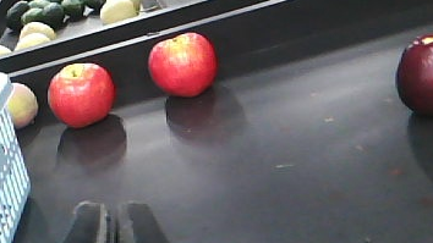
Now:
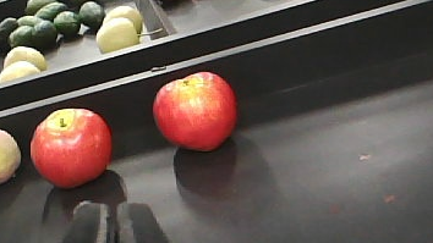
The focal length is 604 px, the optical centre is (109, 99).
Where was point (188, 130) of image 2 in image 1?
[176, 77]
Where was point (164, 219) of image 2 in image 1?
[155, 143]
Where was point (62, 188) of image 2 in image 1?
[74, 127]
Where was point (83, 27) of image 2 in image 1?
[88, 9]
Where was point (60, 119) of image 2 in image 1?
[72, 70]
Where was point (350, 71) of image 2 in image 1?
[312, 35]
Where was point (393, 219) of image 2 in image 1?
[329, 131]
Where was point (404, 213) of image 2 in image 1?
[337, 127]
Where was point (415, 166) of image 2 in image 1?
[351, 97]
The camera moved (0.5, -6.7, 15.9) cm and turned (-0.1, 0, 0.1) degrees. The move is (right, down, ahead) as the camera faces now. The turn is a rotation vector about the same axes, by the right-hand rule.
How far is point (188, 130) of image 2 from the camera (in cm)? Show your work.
Match in image 1: (176, 77)
Lens distortion: small
Without the rotation = (176, 77) rotated by (0.1, 0, -0.1) degrees = (176, 76)
Parallax in y = 76 - 130 = -54 px
Pixels from centre = 76 - 99 = -23 px
Depth = (focal length * move down - pixels from centre * move ahead) / parallax = (604 * (-6.7) - (-23) * 15.9) / (-54) = (-4046.8 - (-365.7)) / (-54) = -3681.1 / (-54) = 68.2 cm
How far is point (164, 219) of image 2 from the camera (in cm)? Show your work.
Match in image 1: (155, 143)
Lens distortion: small
Without the rotation = (155, 143) rotated by (0.1, 0, -0.1) degrees = (155, 142)
Parallax in y = 142 - 219 = -77 px
Pixels from centre = 142 - 99 = 43 px
Depth = (focal length * move down - pixels from centre * move ahead) / parallax = (604 * (-6.7) - 43 * 15.9) / (-77) = (-4046.8 - 683.7) / (-77) = -4730.5 / (-77) = 61.4 cm
